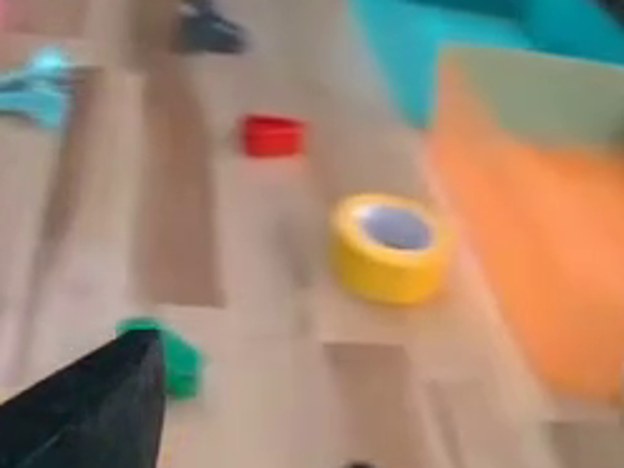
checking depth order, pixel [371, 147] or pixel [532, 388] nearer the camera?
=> pixel [532, 388]
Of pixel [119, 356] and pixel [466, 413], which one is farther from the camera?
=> pixel [466, 413]
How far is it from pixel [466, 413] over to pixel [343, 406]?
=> 5.5 centimeters
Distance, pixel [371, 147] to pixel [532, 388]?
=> 20.8 centimeters
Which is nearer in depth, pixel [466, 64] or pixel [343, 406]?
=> pixel [343, 406]
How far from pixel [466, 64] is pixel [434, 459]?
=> 28.6 centimeters
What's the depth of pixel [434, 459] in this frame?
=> 32.8 centimeters
